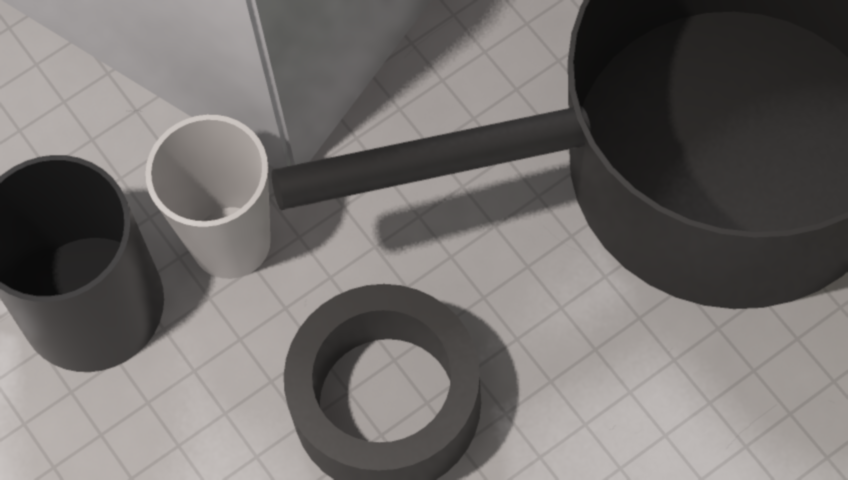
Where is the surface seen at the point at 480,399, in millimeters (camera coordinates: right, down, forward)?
(32, 89, 1175)

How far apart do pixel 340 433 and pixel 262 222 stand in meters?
0.13

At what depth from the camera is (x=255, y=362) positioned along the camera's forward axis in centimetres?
120.4

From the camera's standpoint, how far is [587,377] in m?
1.19

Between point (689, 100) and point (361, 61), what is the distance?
0.20 m

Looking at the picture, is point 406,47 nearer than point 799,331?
No

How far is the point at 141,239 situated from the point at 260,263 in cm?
9.4

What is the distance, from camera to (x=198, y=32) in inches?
44.49

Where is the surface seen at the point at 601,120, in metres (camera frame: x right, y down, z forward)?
(0.105, -0.071, 1.248)

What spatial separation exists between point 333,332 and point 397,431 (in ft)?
0.23

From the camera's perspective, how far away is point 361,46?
1.22 meters

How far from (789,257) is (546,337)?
6.03 inches

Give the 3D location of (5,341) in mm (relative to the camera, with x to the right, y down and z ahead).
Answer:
(-242, 59, 1215)

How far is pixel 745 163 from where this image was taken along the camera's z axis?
4.046ft

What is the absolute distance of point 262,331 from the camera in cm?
121.1

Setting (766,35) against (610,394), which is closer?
(610,394)

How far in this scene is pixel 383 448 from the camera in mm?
1131

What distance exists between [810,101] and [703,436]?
21.8 cm

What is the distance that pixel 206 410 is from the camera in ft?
3.92

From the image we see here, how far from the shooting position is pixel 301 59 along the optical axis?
3.768 feet
